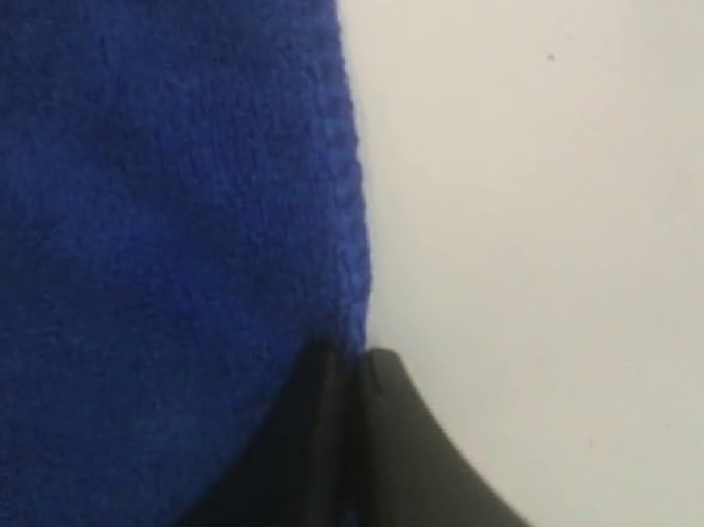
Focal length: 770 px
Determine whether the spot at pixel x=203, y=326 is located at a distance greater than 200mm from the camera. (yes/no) No
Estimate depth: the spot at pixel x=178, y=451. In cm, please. 12.8cm
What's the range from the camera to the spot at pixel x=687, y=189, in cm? 11.9cm
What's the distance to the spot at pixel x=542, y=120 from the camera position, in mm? 116mm
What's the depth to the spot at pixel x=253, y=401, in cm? 12.4cm
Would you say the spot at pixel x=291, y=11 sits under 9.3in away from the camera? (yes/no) Yes
